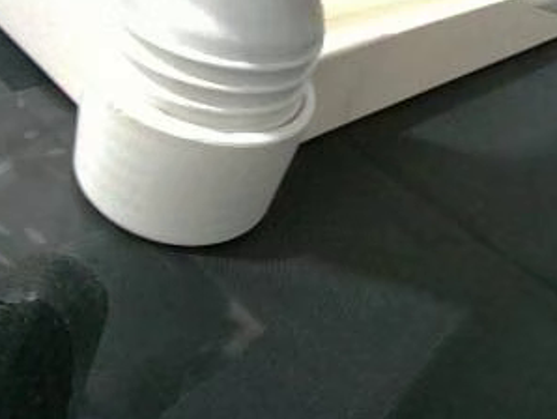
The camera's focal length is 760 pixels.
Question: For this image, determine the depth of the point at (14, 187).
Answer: In camera coordinates, the point at (14, 187) has a depth of 0.19 m.

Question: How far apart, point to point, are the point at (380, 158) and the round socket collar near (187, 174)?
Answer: distance from the point at (380, 158) to the round socket collar near (187, 174) is roughly 0.08 m

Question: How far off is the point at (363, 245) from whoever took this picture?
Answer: The distance between the lens and the point at (363, 245) is 0.21 m.

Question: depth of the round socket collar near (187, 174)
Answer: Measured from the camera, the round socket collar near (187, 174) is 0.17 m away.

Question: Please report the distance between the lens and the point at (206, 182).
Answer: The distance between the lens and the point at (206, 182) is 0.18 m.

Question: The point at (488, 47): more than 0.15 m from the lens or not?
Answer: Yes

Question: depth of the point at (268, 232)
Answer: The camera depth at the point at (268, 232) is 0.20 m.

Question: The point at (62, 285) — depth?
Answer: From where the picture was taken, the point at (62, 285) is about 0.09 m away.

